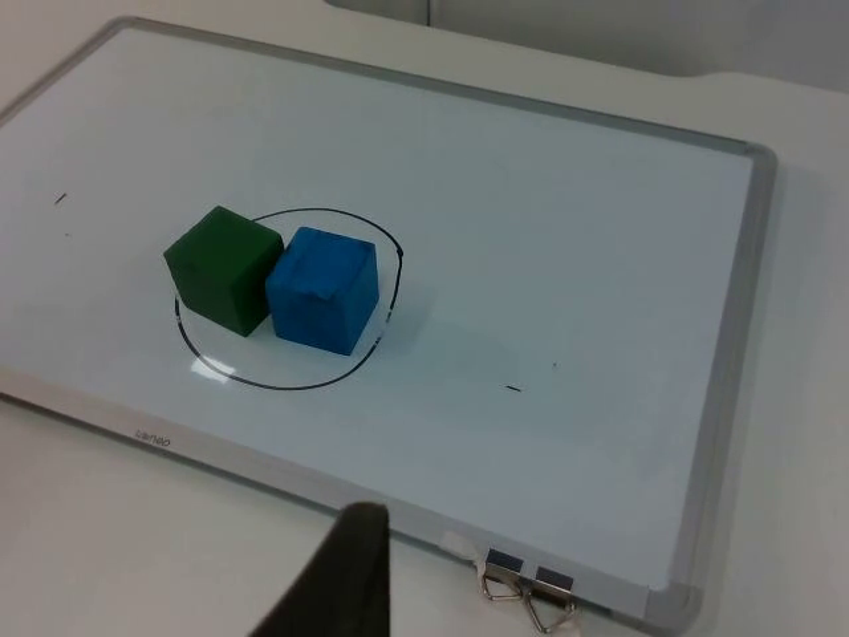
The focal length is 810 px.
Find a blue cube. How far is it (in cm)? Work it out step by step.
Pixel: (323, 292)
Edge pixels: (307, 343), (337, 235)
Apparent size = sqrt((337 - 307)^2 + (343 - 235)^2) = 112 px
Actual size: about 6.7 cm
Distance = focal length * actual size / apparent size = 810 * 6.7 / 112 = 48.5 cm
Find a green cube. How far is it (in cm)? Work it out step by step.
Pixel: (222, 259)
Edge pixels: (201, 313), (247, 221)
Apparent size = sqrt((247 - 201)^2 + (313 - 221)^2) = 103 px
Actual size: about 6.3 cm
Distance = focal length * actual size / apparent size = 810 * 6.3 / 103 = 49.5 cm
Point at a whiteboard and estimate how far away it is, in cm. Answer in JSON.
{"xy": [528, 398], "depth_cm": 46.3}
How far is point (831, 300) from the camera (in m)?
0.519
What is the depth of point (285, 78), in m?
0.681
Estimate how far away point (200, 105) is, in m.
0.657
